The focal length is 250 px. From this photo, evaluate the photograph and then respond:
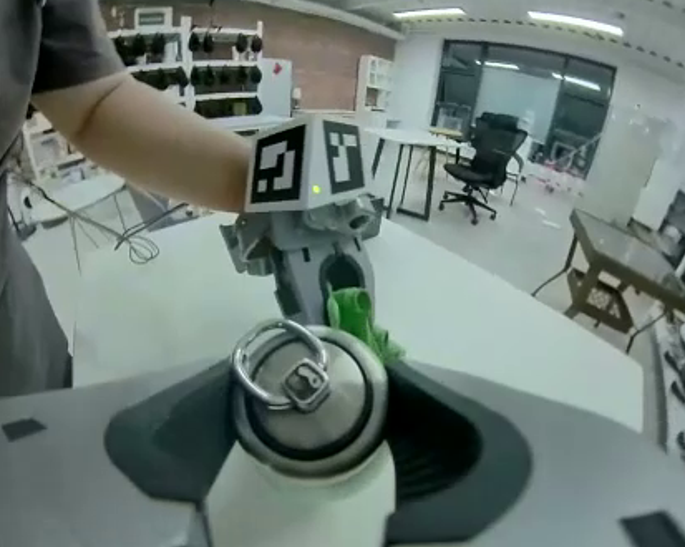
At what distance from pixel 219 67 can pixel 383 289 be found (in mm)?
3601

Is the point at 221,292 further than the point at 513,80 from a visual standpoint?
No

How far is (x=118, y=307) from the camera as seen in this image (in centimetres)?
28.0

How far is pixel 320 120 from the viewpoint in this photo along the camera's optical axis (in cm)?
14.1

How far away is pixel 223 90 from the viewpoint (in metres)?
2.51

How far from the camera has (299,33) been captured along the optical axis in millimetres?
2911

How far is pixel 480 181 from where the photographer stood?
7.239 feet

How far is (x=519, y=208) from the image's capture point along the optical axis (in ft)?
9.82

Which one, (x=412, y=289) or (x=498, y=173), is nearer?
(x=412, y=289)

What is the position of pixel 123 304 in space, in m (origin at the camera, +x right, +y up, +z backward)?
(-0.311, -0.055, -0.285)

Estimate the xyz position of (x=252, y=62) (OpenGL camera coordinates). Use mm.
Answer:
(-1146, 2789, -2480)

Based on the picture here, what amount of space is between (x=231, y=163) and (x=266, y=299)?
0.20 meters

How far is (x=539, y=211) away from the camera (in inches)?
119.07

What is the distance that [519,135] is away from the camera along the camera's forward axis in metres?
2.05

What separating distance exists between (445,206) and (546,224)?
142.9 centimetres

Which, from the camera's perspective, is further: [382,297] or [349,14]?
[349,14]

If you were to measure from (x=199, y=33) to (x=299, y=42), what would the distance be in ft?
5.80
